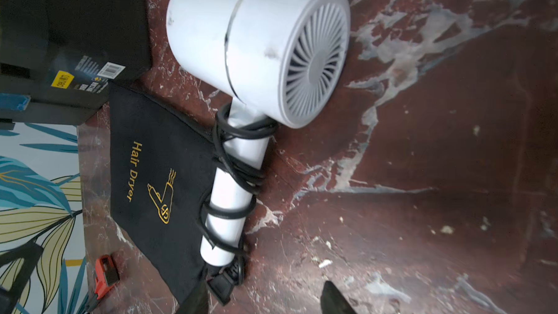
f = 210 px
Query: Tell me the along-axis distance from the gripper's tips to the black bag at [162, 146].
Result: ~195 millimetres.
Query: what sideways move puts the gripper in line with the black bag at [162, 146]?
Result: Left: 134 millimetres.
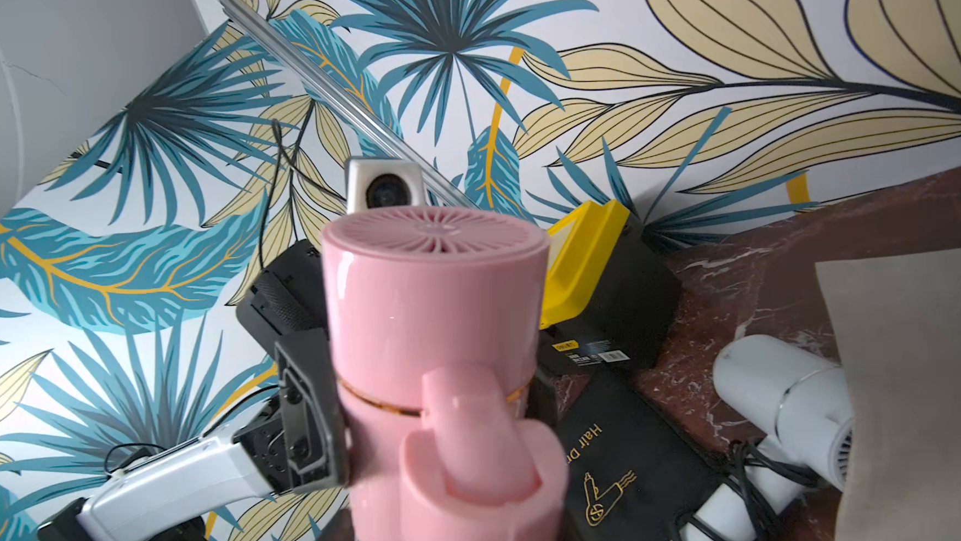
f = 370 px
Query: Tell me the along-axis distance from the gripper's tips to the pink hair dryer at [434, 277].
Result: ~14 millimetres.
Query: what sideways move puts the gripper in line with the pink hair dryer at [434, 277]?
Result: Left: 5 millimetres.
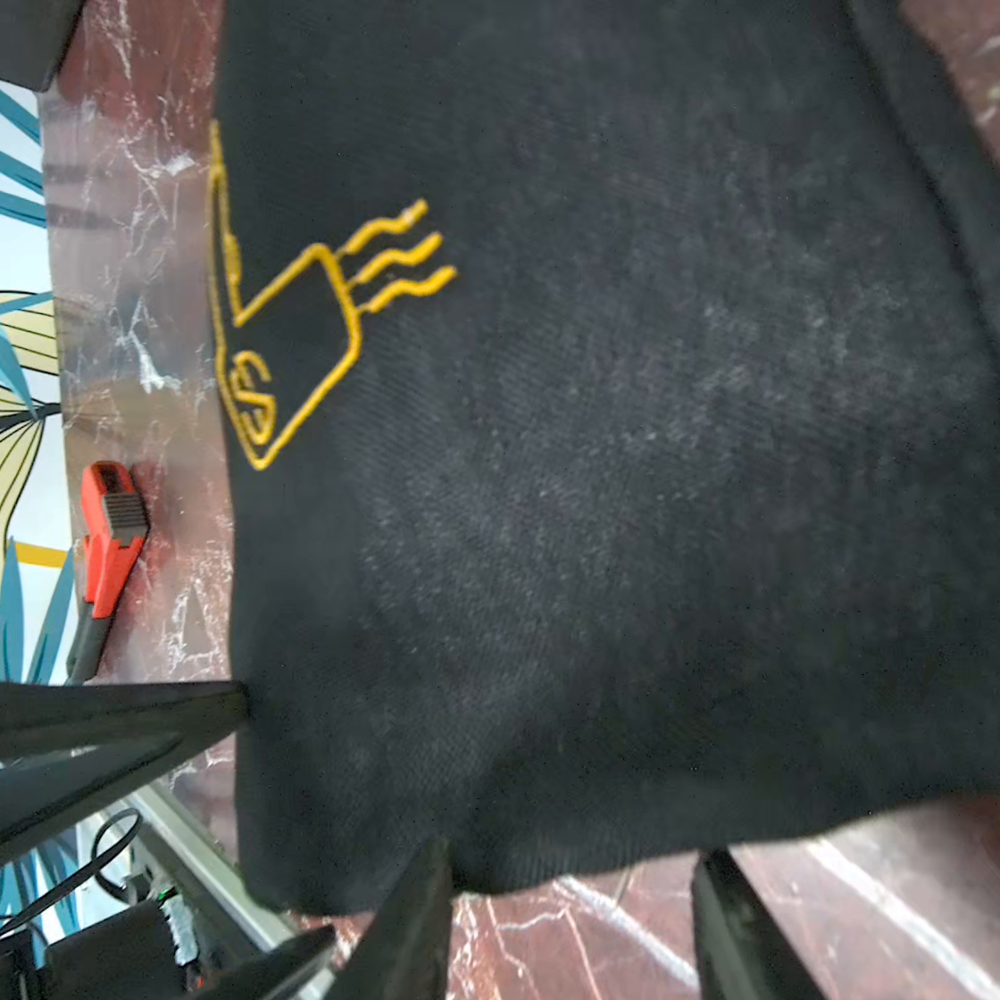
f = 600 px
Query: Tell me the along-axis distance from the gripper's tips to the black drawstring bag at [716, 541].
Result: ~15 millimetres.
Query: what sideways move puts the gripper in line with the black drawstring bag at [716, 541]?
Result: Right: 21 millimetres.
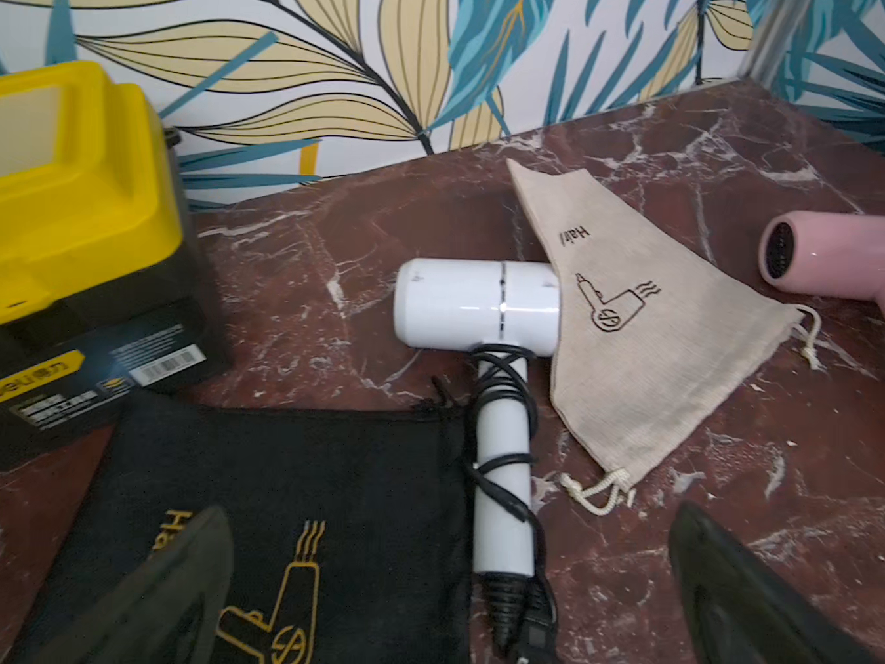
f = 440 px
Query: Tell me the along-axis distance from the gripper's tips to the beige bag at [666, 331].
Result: ~243 millimetres.
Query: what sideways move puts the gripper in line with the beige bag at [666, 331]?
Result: Right: 181 millimetres.
